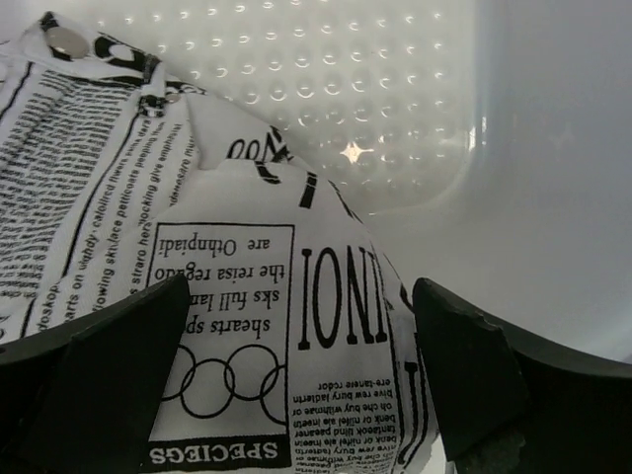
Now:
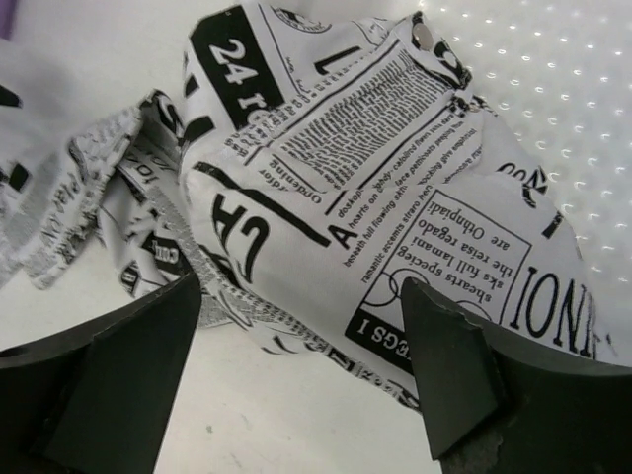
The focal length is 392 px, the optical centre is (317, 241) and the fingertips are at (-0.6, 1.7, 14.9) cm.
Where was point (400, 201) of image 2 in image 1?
[118, 263]
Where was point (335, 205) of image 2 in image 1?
[27, 324]
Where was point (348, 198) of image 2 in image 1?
[42, 304]
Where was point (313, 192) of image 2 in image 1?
out of view
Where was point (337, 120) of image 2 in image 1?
out of view
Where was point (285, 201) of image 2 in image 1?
out of view
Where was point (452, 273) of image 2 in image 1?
[217, 317]
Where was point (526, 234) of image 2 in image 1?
[283, 216]
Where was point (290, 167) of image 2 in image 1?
out of view
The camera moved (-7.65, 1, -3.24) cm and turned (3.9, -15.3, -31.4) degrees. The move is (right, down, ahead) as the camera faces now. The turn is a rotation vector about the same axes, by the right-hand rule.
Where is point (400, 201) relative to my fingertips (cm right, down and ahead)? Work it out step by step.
In image 1: (118, 263)
Lens distortion: small
Corrected for the turn = (118, 263) rotated by (-3.9, 15.3, 31.4) degrees = (241, 215)
Disparity in x = 241 − 400 = -159 px
Pixels from centre = 241 − 317 = -76 px
Depth = (focal length × move right − pixels from centre × move ahead) / disparity = (392 × (-7.65) − (-76) × (-3.24)) / (-159) = (-2998.8 − 246.24) / (-159) = -3245.04 / (-159) = 20.4 cm
Right of the camera = (x − centre x) × depth / focal length = (400 − 317) × 20.4 / 392 = 4.3 cm
Down from the camera = (y − centre y) × depth / focal length = (201 − 241) × 20.4 / 392 = -2.1 cm
From the fingertips = (right, down, depth) − fingertips = (4.3, -2.1, 20.4) − (-0.6, 1.7, 14.9) = (4.9, -3.8, 5.5) cm
If I closed now, would that point be between the fingertips? no
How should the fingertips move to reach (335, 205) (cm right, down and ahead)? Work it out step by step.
In image 1: (27, 324)
Lens distortion: small
Corrected for the turn = (27, 324) rotated by (-3.9, 15.3, 31.4) degrees = (154, 221)
Disparity in x = 154 − 335 = -181 px
Pixels from centre = 154 − 317 = -163 px
Depth = (focal length × move right − pixels from centre × move ahead) / disparity = (392 × (-7.65) − (-163) × (-3.24)) / (-181) = (-2998.8 − 528.12) / (-181) = -3526.92 / (-181) = 19.5 cm
Right of the camera = (x − centre x) × depth / focal length = (335 − 317) × 19.5 / 392 = 0.9 cm
Down from the camera = (y − centre y) × depth / focal length = (205 − 241) × 19.5 / 392 = -1.8 cm
From the fingertips = (right, down, depth) − fingertips = (0.9, -1.8, 19.5) − (-0.6, 1.7, 14.9) = (1.5, -3.5, 4.6) cm
If I closed now, would that point be between the fingertips? no
